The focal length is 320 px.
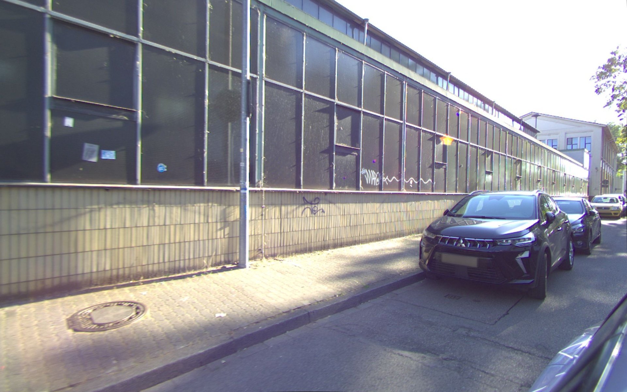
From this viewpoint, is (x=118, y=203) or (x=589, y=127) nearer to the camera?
(x=118, y=203)

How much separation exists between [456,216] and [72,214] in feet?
18.9

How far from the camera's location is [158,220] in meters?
4.57

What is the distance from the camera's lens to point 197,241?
4945 millimetres

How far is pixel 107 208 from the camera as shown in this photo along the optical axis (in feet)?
13.5

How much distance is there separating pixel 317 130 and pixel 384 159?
259cm

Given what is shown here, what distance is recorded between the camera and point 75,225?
12.8 ft

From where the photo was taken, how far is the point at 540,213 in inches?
201

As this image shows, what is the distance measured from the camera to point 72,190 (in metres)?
3.88

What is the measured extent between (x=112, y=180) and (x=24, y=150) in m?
0.94

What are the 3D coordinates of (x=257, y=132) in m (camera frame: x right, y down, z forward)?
(-0.93, -1.04, 5.80)

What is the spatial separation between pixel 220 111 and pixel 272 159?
1291 mm

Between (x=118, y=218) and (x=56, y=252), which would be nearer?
(x=56, y=252)

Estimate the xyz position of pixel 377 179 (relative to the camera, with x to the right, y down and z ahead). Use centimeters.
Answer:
(178, -33, 841)

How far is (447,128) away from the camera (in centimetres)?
1134

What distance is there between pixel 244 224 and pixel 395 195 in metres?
4.96

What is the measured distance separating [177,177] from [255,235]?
64.9 inches

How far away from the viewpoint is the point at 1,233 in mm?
3450

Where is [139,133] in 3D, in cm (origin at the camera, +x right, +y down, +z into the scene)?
(-232, -78, 445)

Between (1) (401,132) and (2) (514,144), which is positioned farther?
(2) (514,144)

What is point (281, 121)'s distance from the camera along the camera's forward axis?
6.15 metres

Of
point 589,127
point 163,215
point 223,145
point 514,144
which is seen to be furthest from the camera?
point 589,127

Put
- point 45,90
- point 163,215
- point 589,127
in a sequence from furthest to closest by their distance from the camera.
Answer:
point 589,127 → point 163,215 → point 45,90
